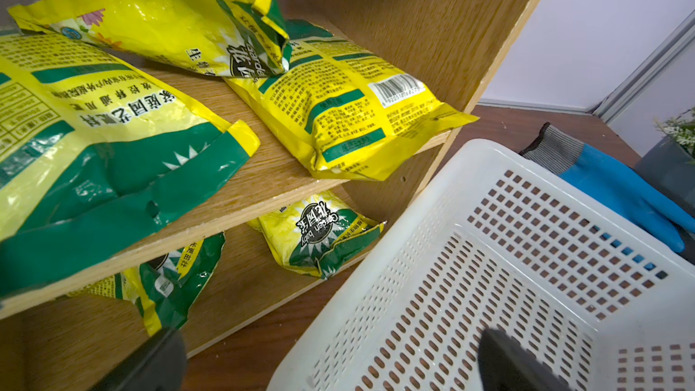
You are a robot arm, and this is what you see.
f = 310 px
Is the white basket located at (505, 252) further left than the gripper is? True or false? -> False
How far is the white basket from me, looking through this camera? Give it in centimetres. -> Roughly 35.9 centimetres
